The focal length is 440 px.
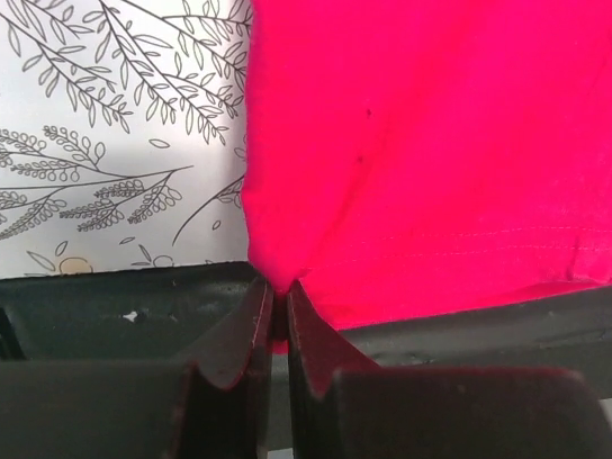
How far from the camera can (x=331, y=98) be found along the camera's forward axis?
0.119 metres

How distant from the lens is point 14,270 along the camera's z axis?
0.461 ft

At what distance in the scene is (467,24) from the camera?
0.120 metres

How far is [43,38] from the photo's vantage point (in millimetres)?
108

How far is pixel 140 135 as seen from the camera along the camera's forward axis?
12.7 centimetres

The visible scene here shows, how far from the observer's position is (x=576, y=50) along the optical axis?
0.132 meters

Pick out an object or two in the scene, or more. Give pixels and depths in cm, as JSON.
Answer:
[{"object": "shirt", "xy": [435, 131], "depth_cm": 12.9}]

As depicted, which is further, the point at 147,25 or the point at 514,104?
the point at 514,104

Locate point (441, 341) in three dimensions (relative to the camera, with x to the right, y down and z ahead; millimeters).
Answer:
(63, 52, 209)

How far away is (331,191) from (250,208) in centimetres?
2.4

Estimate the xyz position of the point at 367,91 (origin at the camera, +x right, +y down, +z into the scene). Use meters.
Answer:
(0.017, -0.037, 0.121)

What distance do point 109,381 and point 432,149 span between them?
0.118m

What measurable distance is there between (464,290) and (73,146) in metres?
0.135

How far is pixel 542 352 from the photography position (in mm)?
232

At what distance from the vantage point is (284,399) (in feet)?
0.676

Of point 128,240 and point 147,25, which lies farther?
point 128,240

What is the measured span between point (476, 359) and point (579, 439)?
20.8cm

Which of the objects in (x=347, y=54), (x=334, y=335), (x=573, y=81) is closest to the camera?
(x=334, y=335)
